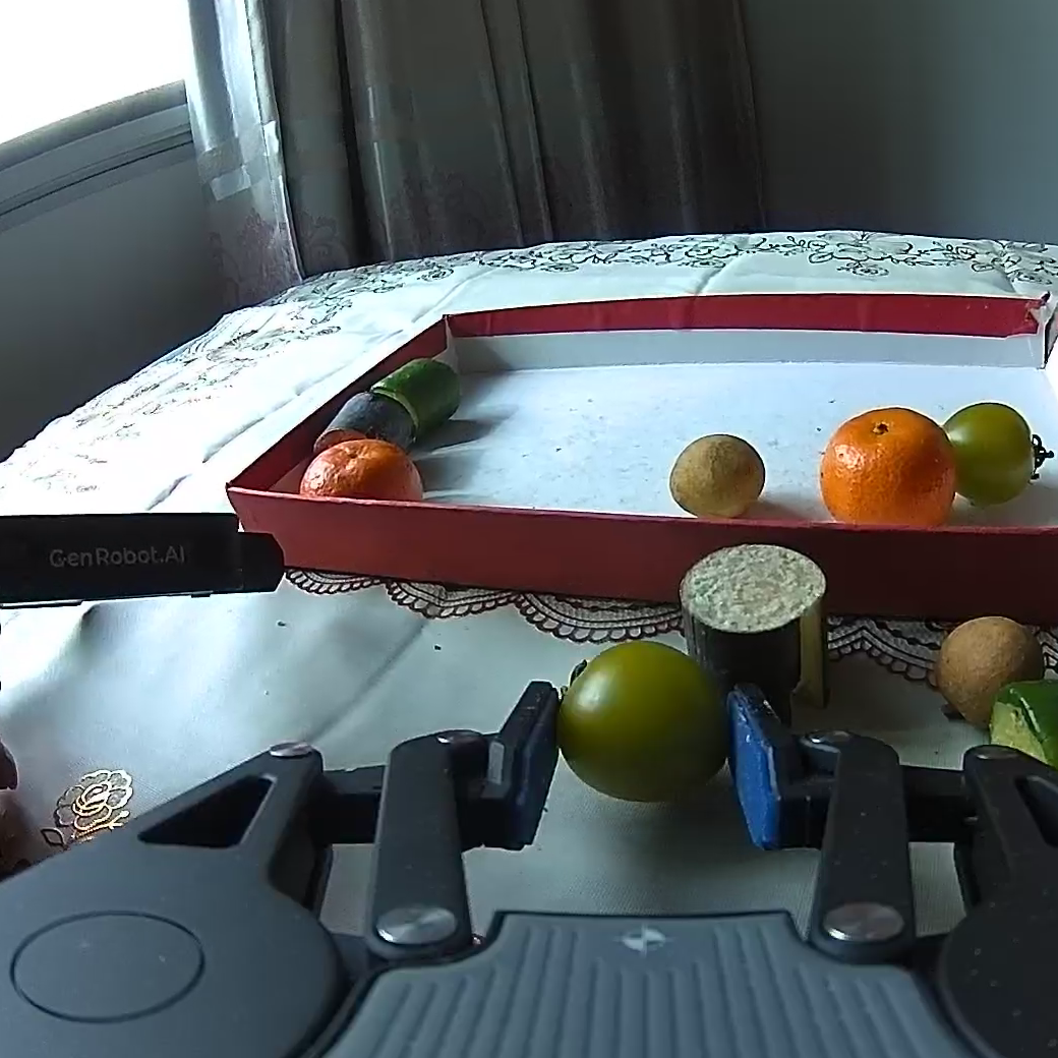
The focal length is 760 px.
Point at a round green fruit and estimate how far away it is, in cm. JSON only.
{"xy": [640, 715], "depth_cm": 12.9}
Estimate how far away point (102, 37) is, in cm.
65.8
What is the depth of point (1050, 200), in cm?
92.4
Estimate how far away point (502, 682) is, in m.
0.20
